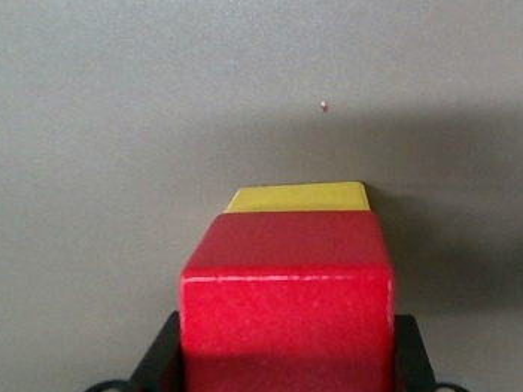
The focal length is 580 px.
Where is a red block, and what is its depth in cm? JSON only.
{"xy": [285, 289], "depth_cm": 13.4}
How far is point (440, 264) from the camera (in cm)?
23.3
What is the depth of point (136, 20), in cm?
22.0
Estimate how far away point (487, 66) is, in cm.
22.2
